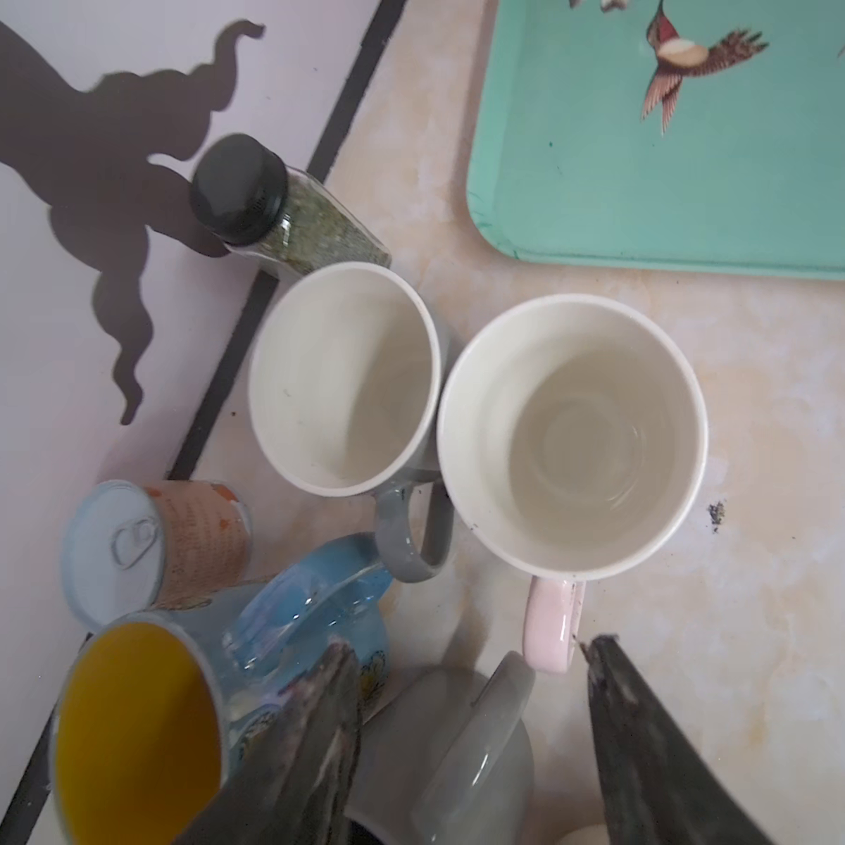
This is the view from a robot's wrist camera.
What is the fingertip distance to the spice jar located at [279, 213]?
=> 0.187 m
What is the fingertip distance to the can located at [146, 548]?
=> 0.227 m
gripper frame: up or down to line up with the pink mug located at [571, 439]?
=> down
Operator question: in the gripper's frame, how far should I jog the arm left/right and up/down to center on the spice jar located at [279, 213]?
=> 0.078 m to the left and 0.064 m up
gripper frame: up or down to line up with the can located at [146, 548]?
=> down
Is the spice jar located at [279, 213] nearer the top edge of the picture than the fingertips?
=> yes
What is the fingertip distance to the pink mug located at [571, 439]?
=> 0.161 m
